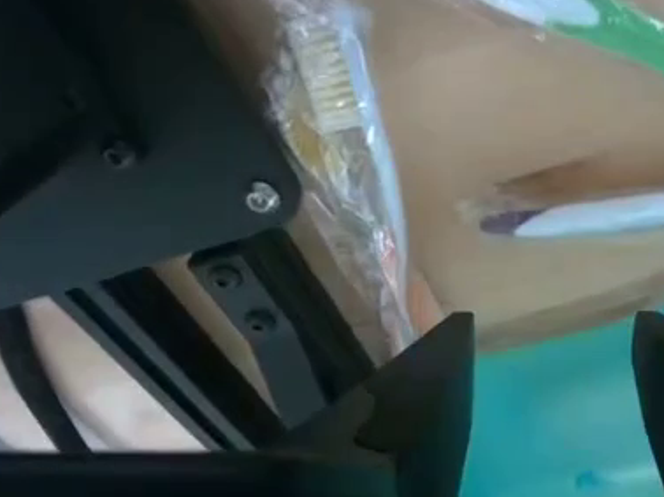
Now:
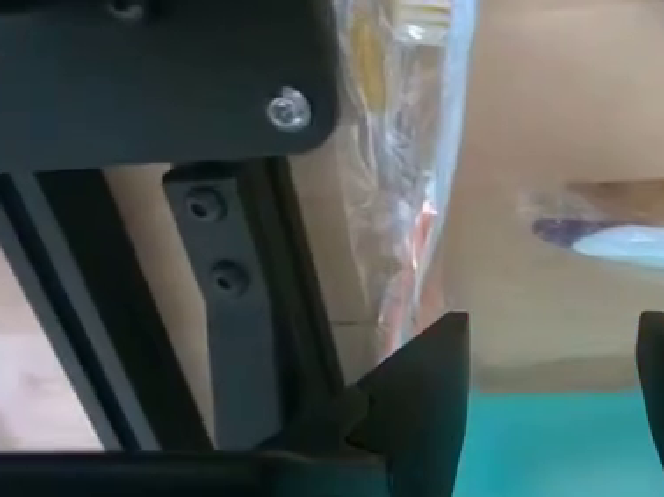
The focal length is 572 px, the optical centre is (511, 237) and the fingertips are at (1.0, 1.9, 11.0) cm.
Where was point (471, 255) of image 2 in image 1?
[439, 256]
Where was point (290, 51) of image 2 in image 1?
[251, 156]
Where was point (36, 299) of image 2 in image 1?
[124, 362]
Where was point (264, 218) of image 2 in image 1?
[271, 274]
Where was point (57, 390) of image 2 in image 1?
[161, 418]
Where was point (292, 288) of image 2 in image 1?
[309, 315]
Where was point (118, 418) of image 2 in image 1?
[210, 428]
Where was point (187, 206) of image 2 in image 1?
[212, 281]
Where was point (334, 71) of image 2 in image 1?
[287, 160]
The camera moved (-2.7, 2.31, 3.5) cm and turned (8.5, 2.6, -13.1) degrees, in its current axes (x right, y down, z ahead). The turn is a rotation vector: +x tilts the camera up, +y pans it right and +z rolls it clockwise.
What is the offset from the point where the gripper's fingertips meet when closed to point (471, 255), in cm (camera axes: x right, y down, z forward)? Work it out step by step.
Match in image 1: (439, 256)
Lens distortion: small
With the camera's turn undone = (439, 256) rotated by (-8.5, -2.6, 13.1) degrees = (399, 321)
Shift in x = 399 - 471 = -72 px
Pixels from centre = 399 - 511 = -112 px
Depth = (focal length * move right - pixels from centre * move ahead) / shift = (572 * (-2.7) - (-112) * 3.5) / (-72) = (-1544.4 - (-392)) / (-72) = -1152.4 / (-72) = 16.0 cm
Right of the camera = (x - centre x) * depth / focal length = (471 - 511) * 16.0 / 572 = -1.1 cm
Down from the camera = (y - centre y) * depth / focal length = (255 - 237) * 16.0 / 572 = 0.5 cm
Offset = (right, down, depth) - fingertips = (-1.1, 0.5, 16.0) - (1.0, 1.9, 11.0) = (-2.1, -1.4, 5.0) cm
Between the fingers? no
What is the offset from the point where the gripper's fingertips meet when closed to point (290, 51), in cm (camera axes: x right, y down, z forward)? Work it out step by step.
Match in image 1: (251, 156)
Lens distortion: small
With the camera's turn undone = (251, 156) rotated by (-8.5, -2.6, 13.1) degrees = (240, 180)
Shift in y = 180 - 51 = 129 px
Pixels from centre = 180 - 237 = -57 px
Depth = (focal length * move down - pixels from centre * move ahead) / shift = (572 * 2.31 - (-57) * 3.5) / 129 = (1321.32 - (-199.5)) / 129 = 1520.82 / 129 = 11.8 cm
Right of the camera = (x - centre x) * depth / focal length = (290 - 511) * 11.8 / 572 = -4.6 cm
Down from the camera = (y - centre y) * depth / focal length = (51 - 237) * 11.8 / 572 = -3.8 cm
Offset = (right, down, depth) - fingertips = (-4.6, -3.8, 11.8) - (1.0, 1.9, 11.0) = (-5.6, -5.7, 0.8) cm
Between the fingers? no
